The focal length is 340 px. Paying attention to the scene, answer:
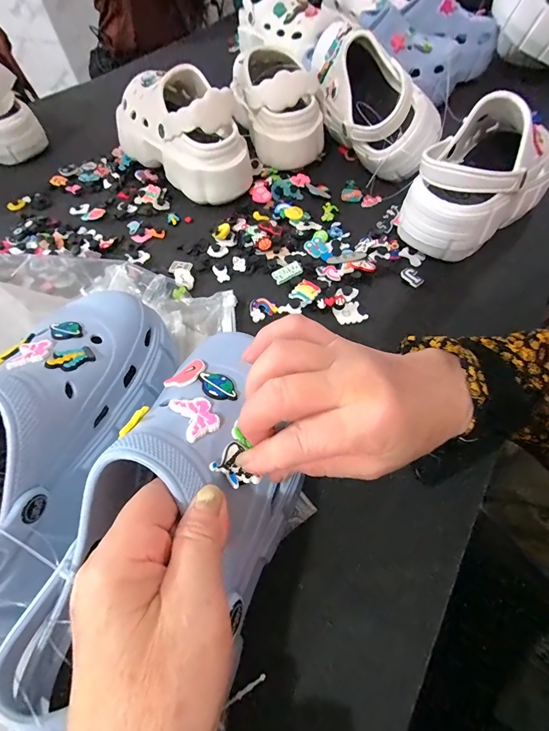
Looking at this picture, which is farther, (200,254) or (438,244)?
(200,254)

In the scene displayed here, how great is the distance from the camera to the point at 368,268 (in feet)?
1.27

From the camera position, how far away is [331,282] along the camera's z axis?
0.38 m

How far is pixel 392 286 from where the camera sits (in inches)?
15.02

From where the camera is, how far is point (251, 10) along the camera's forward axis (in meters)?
0.72

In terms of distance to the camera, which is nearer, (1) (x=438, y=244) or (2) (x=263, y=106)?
(1) (x=438, y=244)

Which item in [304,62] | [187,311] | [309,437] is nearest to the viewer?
[309,437]

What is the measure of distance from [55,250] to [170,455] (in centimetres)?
40.0

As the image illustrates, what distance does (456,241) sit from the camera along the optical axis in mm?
350

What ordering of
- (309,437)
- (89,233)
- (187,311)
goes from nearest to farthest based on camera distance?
(309,437), (187,311), (89,233)

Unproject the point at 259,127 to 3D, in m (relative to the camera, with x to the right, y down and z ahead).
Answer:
(-0.021, -0.332, 0.476)

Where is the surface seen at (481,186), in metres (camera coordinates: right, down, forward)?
(0.196, -0.169, 0.323)

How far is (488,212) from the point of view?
0.34 meters

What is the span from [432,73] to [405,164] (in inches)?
10.84

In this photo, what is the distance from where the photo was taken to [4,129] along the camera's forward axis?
0.54 m

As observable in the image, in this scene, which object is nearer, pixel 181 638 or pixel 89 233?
pixel 181 638

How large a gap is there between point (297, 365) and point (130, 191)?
0.48 metres

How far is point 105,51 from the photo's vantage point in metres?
1.21

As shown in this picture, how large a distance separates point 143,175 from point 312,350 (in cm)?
49.8

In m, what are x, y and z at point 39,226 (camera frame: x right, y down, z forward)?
(-0.318, -0.188, 0.462)

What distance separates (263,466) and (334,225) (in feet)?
1.16

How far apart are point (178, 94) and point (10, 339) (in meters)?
0.49

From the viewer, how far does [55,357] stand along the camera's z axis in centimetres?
22.0
